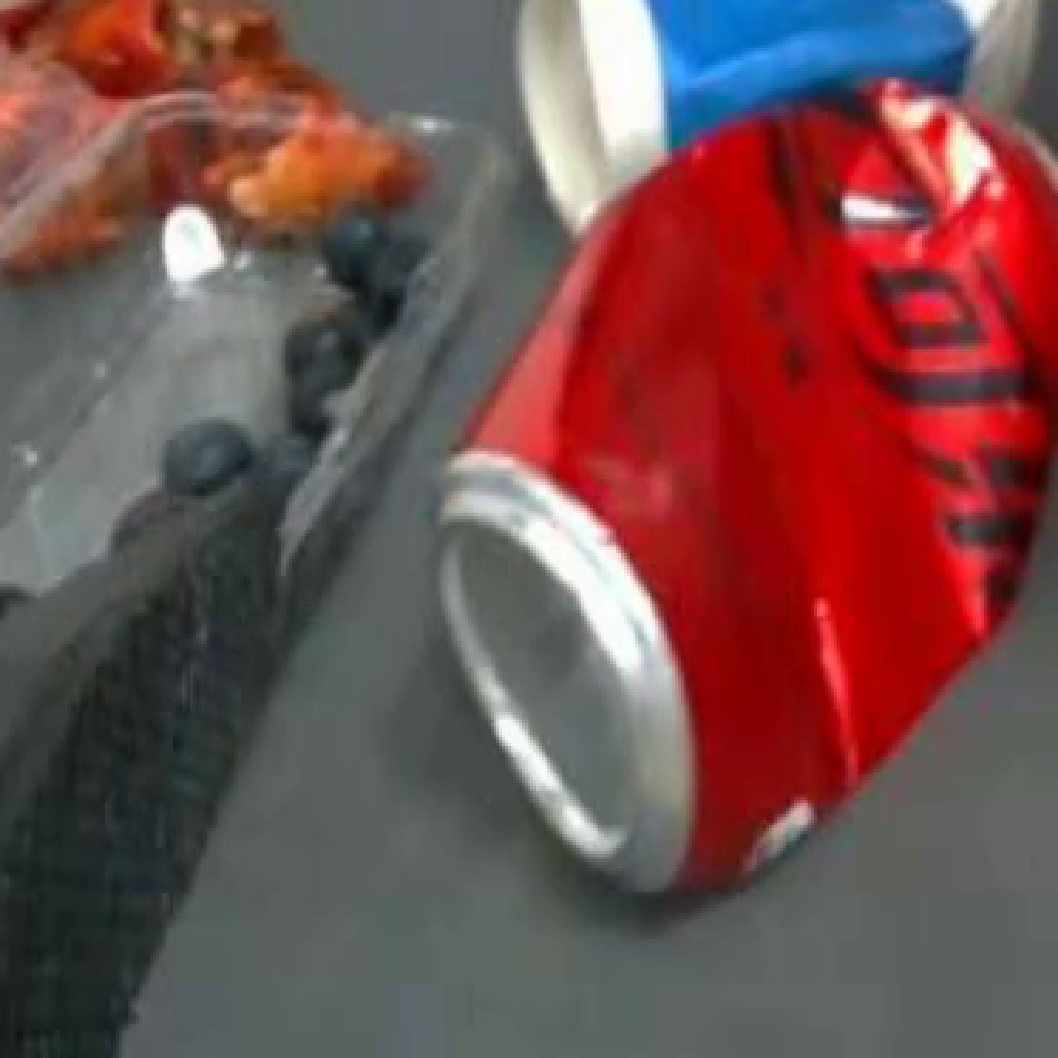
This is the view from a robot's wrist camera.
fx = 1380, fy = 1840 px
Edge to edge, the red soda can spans 3.9in.
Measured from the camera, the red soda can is 8.4in away.
